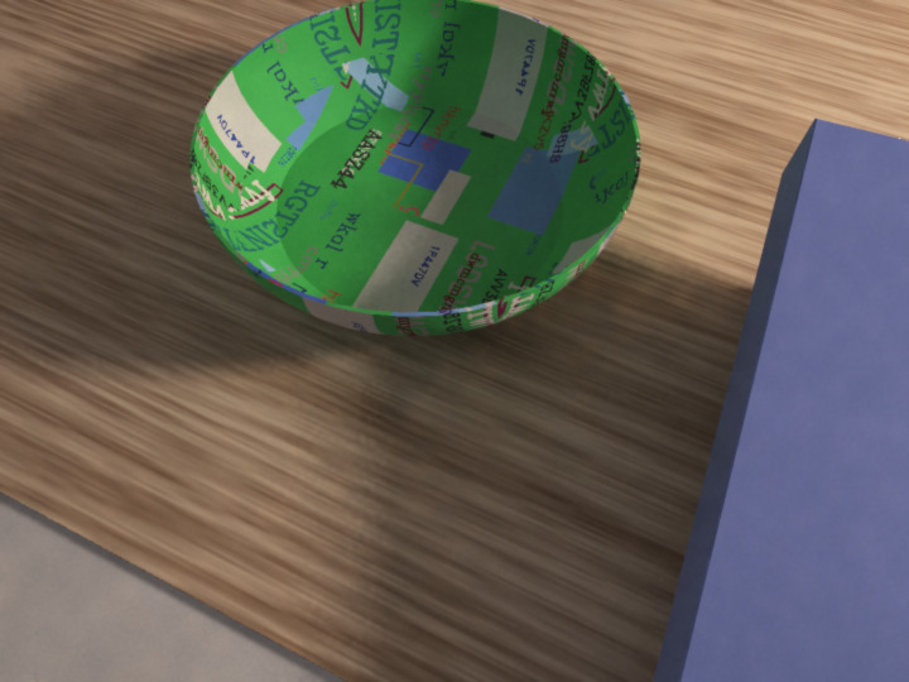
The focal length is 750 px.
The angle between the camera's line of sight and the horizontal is 58°.
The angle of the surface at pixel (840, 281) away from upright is 79°.
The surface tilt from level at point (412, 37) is 65°.
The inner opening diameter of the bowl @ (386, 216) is 5.7 inches.
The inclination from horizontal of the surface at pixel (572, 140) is 47°.
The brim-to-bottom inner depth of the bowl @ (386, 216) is 1.3 inches.
